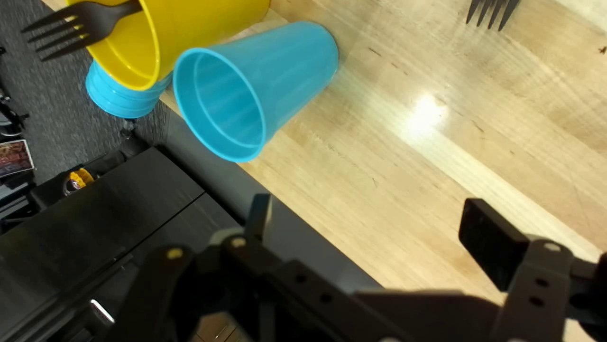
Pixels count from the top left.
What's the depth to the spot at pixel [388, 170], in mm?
About 317 mm

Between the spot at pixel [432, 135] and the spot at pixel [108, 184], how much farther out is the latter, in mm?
About 1819 mm

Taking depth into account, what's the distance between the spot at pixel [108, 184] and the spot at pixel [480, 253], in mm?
About 2317 mm

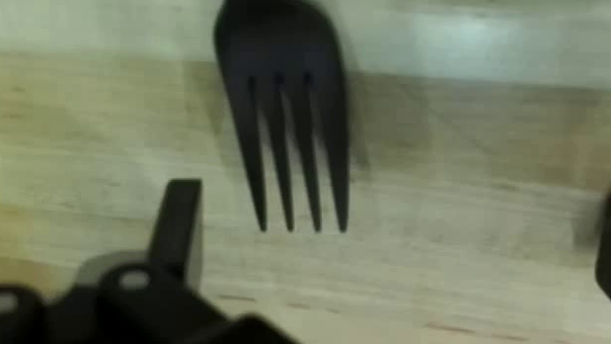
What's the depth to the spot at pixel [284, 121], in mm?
About 153 mm

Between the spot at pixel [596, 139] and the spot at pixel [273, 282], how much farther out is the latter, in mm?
About 54 mm

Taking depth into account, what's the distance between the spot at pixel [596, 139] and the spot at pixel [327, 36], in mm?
About 59 mm

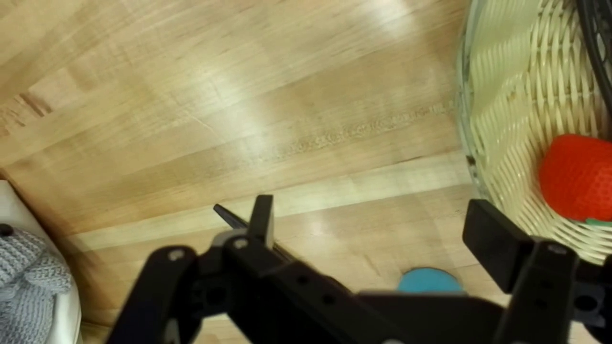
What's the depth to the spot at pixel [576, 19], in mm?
About 174 mm

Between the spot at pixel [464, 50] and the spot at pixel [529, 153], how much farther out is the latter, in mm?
About 30 mm

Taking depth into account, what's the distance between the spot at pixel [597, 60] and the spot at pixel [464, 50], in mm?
About 66 mm

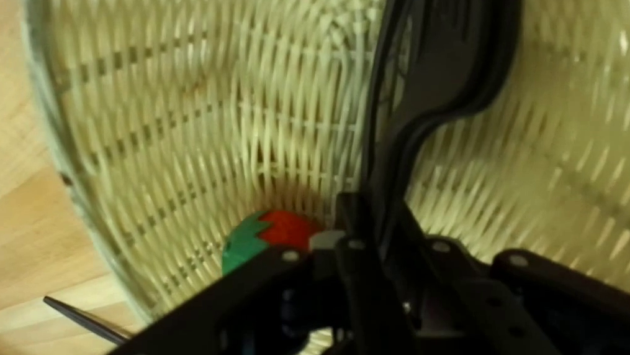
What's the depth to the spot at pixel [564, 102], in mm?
About 140 mm

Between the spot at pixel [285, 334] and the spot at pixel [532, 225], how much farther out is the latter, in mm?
About 45 mm

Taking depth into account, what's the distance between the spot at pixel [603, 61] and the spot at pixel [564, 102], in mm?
About 15 mm

